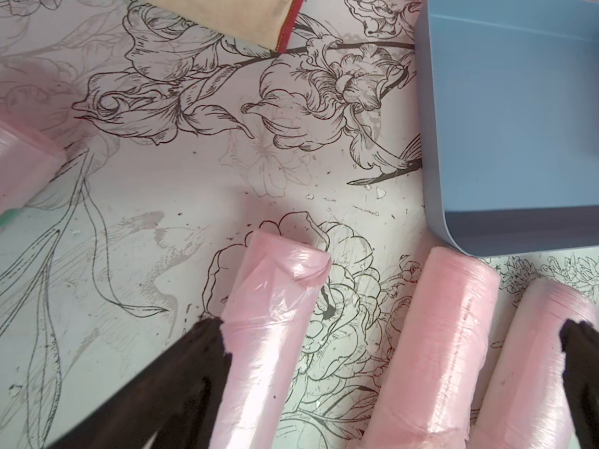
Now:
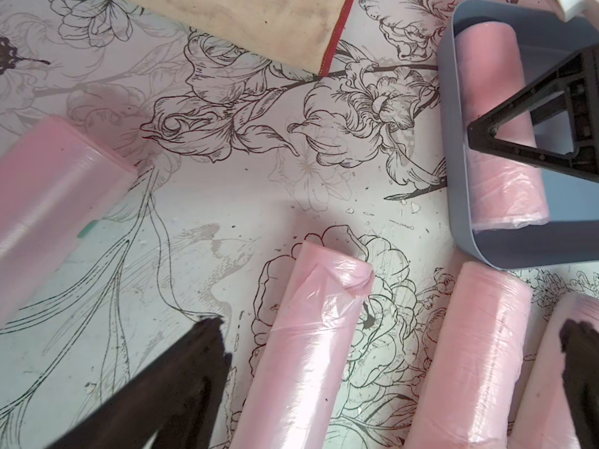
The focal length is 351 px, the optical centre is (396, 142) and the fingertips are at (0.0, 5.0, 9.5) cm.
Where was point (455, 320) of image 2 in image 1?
[420, 308]
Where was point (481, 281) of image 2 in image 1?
[448, 268]
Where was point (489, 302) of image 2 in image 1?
[455, 289]
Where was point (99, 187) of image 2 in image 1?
[15, 173]
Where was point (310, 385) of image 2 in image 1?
[257, 382]
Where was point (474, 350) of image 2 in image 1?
[438, 339]
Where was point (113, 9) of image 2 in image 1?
out of view
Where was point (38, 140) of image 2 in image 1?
out of view
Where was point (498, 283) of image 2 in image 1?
[465, 270]
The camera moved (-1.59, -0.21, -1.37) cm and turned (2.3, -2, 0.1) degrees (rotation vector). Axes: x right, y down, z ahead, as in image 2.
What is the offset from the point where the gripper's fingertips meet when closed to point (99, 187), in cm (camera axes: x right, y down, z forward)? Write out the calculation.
Match in image 1: (15, 173)
Lens distortion: small
With the camera's turn undone = (15, 173) rotated by (-2.3, 2, -0.1) degrees = (39, 187)
Parallax in x = 39 - 99 = -60 px
Pixels from centre = 39 - 396 = -357 px
Depth = (focal length × move right - pixels from centre × move ahead) / parallax = (351 × (-1.59) - (-357) × (-1.37)) / (-60) = (-558.09 - 489.09) / (-60) = -1047.18 / (-60) = 17.5 cm
Right of the camera = (x - centre x) × depth / focal length = (99 - 396) × 17.5 / 351 = -14.8 cm
Down from the camera = (y - centre y) × depth / focal length = (187 - 142) × 17.5 / 351 = 2.2 cm
From the fingertips = (right, down, depth) - fingertips = (-14.8, 2.2, 17.5) - (0.0, 5.0, 9.5) = (-14.8, -2.8, 8.0) cm
Between the fingers? no
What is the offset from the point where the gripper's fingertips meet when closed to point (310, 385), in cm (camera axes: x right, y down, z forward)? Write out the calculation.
Match in image 1: (257, 382)
Lens distortion: small
With the camera's turn undone = (257, 382) rotated by (-2.3, 2, -0.1) degrees = (268, 400)
Parallax in x = 268 - 310 = -42 px
Pixels from centre = 268 - 396 = -128 px
Depth = (focal length × move right - pixels from centre × move ahead) / parallax = (351 × (-1.59) - (-128) × (-1.37)) / (-42) = (-558.09 - 175.36) / (-42) = -733.45 / (-42) = 17.5 cm
Right of the camera ≈ -4.3 cm
Down from the camera ≈ 11.3 cm
From the fingertips = (right, down, depth) - fingertips = (-4.3, 11.3, 17.5) - (0.0, 5.0, 9.5) = (-4.3, 6.3, 8.0) cm
Between the fingers? no
